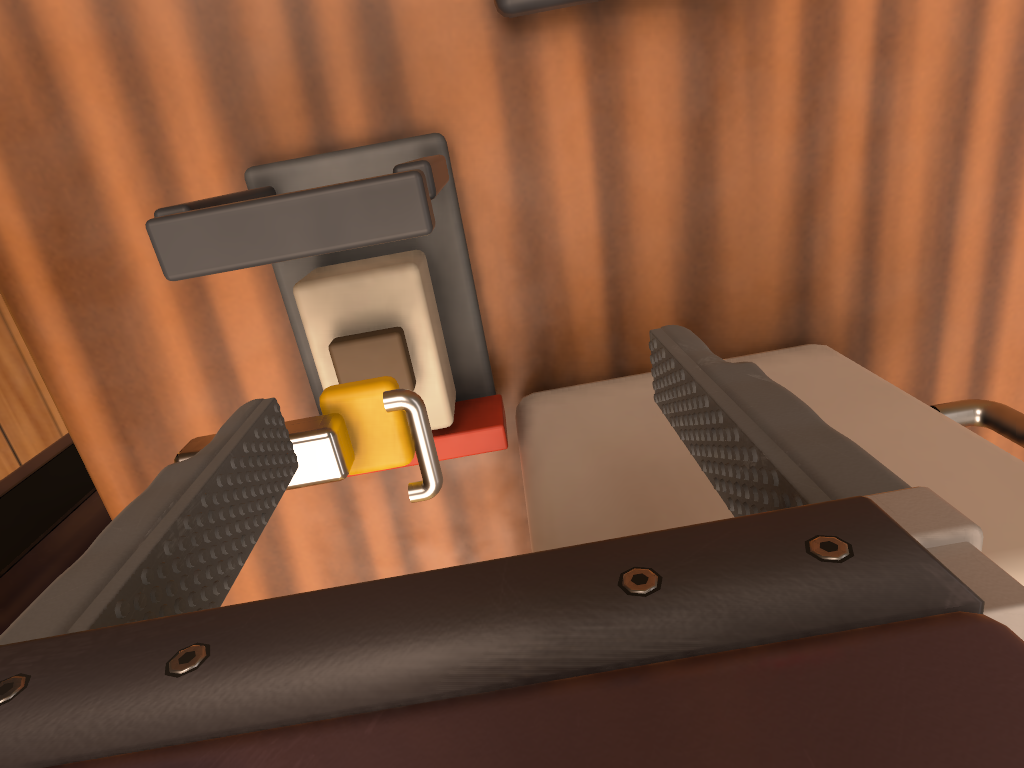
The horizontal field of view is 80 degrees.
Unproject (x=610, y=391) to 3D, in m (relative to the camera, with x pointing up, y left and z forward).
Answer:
(-0.005, -0.063, 0.395)

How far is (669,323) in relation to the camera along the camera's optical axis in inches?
16.31

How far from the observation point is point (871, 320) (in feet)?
1.379

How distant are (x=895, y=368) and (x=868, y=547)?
1.433 feet

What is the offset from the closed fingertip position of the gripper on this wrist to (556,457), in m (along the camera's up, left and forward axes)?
(-0.035, -0.037, 0.143)

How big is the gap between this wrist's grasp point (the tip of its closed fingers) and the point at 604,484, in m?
0.132

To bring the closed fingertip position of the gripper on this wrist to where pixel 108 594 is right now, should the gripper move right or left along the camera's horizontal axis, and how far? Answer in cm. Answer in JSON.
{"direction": "left", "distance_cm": 5.4}

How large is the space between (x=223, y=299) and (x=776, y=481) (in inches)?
14.86

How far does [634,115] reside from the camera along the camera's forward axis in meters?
0.366

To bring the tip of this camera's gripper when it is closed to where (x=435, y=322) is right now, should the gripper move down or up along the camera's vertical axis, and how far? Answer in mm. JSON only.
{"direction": "up", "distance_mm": 41}

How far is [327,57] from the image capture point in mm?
347

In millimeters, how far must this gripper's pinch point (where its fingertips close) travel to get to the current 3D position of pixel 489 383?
224

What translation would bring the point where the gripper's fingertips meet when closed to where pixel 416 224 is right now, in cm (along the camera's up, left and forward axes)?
(6.8, 2.5, 5.7)

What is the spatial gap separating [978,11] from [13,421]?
67.42 inches

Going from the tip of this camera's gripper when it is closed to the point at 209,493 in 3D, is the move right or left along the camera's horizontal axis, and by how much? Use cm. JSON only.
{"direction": "left", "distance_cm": 5.4}

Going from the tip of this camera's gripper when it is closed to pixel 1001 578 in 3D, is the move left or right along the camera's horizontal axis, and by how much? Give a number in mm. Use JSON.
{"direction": "right", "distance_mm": 71}

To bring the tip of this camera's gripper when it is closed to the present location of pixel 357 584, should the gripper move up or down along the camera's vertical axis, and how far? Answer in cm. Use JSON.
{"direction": "down", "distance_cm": 2.0}

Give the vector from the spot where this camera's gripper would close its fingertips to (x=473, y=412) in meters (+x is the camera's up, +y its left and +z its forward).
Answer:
(-0.013, 0.011, 0.204)

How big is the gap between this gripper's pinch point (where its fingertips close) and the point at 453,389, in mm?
208

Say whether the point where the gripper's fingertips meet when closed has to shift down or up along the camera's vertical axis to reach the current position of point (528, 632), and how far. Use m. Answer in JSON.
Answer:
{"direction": "down", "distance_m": 0.021}
